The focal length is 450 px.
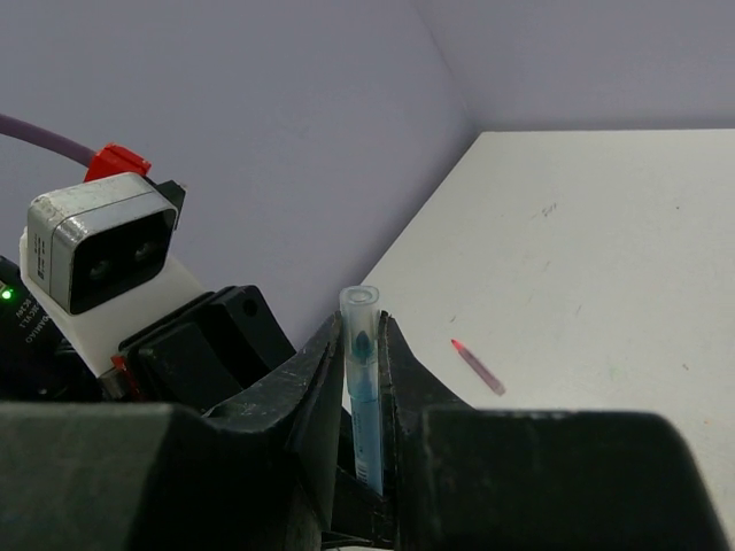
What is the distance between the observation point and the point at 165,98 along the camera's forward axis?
22.63 inches

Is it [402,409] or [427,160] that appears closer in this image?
[402,409]

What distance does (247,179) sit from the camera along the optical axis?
0.662m

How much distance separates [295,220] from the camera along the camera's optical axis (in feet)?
2.375

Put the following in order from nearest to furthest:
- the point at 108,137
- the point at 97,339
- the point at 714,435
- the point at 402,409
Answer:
the point at 402,409, the point at 97,339, the point at 714,435, the point at 108,137

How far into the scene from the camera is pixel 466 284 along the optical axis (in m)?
0.656

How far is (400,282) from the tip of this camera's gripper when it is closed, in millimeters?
592

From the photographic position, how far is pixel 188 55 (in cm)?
58.0

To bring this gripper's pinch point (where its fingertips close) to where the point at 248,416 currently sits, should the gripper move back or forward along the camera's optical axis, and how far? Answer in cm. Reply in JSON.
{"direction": "back", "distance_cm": 7.7}

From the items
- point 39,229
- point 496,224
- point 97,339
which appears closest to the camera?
point 39,229

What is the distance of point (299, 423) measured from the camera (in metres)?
0.071

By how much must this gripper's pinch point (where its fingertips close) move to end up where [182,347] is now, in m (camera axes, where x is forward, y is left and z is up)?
(0.019, 0.067, -0.009)

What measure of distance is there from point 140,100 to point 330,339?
0.570m

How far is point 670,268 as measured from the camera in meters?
0.500

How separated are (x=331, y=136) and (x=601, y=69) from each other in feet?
1.351

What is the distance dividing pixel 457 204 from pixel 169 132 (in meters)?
0.463

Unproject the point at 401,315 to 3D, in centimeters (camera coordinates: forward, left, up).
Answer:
(69.3, -3.8, -6.4)

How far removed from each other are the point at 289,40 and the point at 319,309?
0.425 m

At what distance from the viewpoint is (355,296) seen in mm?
140

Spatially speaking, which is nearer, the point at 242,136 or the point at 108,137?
the point at 108,137

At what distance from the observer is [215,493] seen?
1.70 inches

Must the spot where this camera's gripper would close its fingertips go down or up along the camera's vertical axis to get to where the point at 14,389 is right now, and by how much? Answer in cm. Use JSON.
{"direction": "down", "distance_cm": 3.2}

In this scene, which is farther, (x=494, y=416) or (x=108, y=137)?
(x=108, y=137)

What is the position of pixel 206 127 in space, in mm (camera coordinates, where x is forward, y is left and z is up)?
(612, 232, 198)

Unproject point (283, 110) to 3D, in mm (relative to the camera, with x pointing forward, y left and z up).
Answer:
(672, 140, 243)

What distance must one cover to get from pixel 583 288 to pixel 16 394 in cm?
53.9

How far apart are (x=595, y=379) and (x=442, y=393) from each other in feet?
1.476
